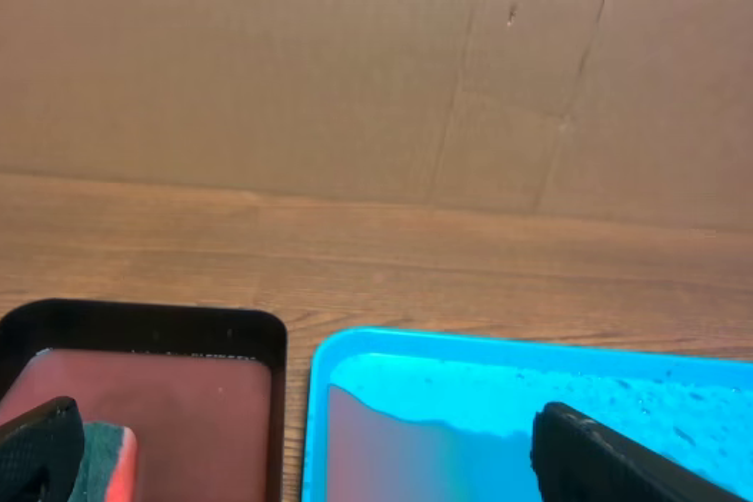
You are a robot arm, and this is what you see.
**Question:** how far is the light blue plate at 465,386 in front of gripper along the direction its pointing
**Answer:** 191 millimeters

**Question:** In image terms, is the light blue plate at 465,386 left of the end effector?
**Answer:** No

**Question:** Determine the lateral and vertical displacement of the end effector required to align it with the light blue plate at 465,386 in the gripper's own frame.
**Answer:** Right: 114 millimeters, down: 160 millimeters

